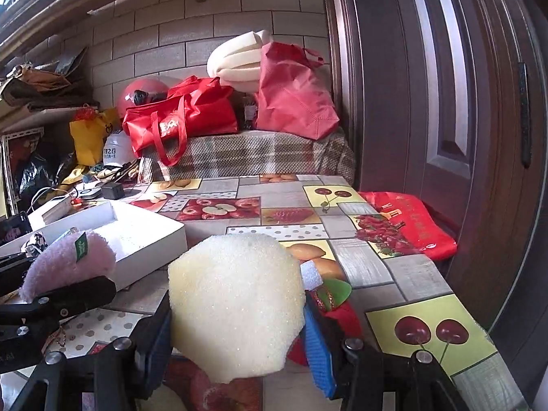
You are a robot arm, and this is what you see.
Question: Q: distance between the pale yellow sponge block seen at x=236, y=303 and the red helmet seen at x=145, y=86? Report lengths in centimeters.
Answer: 103.8

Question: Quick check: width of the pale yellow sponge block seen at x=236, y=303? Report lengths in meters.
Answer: 0.057

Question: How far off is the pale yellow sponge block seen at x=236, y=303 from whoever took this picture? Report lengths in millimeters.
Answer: 99

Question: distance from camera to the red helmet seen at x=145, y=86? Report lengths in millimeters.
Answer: 848

